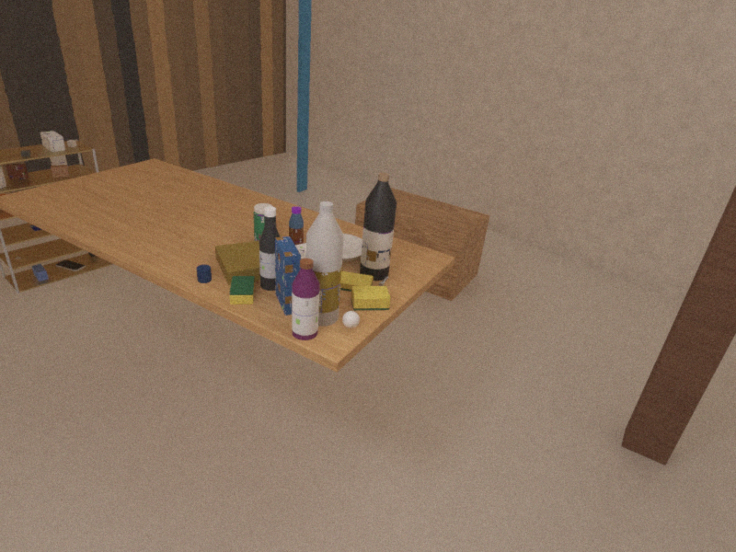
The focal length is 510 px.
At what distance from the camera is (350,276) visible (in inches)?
57.59

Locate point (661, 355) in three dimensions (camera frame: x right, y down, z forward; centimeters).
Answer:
(110.8, 30.1, 192.6)

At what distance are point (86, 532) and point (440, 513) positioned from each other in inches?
45.46

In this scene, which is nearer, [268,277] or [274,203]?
[268,277]

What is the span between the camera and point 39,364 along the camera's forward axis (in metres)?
2.26

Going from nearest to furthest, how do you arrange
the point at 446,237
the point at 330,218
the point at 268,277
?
the point at 330,218 → the point at 268,277 → the point at 446,237

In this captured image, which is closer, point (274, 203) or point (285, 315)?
point (285, 315)

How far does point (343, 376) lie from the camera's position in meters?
2.35

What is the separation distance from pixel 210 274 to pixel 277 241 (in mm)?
256

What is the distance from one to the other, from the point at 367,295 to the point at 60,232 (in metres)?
1.03

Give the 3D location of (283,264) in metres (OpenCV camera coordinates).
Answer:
(-0.206, -0.028, 1.249)

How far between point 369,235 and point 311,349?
1.306 ft

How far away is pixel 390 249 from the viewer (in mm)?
1479

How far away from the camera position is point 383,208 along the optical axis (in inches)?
54.70

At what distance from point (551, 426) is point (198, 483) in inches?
56.70

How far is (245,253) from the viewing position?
4.911 ft

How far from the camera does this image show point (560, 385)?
241.9 cm

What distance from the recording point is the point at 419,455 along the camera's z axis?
78.18 inches

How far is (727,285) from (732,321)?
13.2 cm

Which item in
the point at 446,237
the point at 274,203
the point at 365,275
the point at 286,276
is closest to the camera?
the point at 286,276

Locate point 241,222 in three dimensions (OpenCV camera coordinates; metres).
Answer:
(-0.443, -0.189, 1.786)

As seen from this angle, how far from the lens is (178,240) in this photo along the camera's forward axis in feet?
5.33
